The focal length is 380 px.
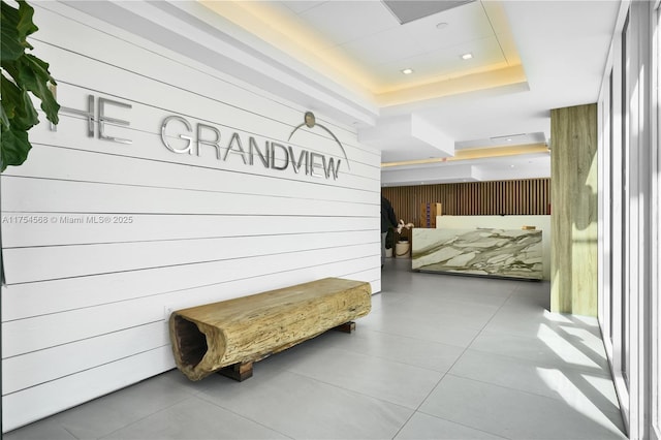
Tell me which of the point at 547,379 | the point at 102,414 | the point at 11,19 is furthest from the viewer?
the point at 547,379

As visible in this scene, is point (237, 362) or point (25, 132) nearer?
point (25, 132)

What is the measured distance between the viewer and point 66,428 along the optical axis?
7.52ft

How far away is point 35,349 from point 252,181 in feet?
7.32

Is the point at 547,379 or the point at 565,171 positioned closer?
the point at 547,379

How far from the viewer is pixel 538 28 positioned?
3.00 meters

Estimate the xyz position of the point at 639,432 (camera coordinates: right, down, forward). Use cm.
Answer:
(162, 111, 201)

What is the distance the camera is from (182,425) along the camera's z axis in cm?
232

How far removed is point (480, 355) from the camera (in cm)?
343

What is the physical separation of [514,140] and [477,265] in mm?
2617

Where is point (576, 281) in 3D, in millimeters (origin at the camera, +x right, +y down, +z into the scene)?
(3116, 777, 4840)

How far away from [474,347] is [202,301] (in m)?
2.56

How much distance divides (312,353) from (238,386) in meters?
0.87

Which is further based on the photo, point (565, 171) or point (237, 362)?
point (565, 171)

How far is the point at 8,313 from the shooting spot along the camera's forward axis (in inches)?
89.6

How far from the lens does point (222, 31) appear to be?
3.10 m

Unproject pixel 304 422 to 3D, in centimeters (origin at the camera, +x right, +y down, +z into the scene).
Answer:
(-16, 124, 235)

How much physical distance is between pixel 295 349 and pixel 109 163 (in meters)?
2.26

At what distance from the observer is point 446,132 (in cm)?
660

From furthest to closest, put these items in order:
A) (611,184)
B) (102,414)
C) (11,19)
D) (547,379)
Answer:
(611,184) → (547,379) → (102,414) → (11,19)

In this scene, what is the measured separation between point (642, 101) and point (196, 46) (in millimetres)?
3064

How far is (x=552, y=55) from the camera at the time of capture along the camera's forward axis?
11.3 ft

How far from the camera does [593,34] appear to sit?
3.04 m
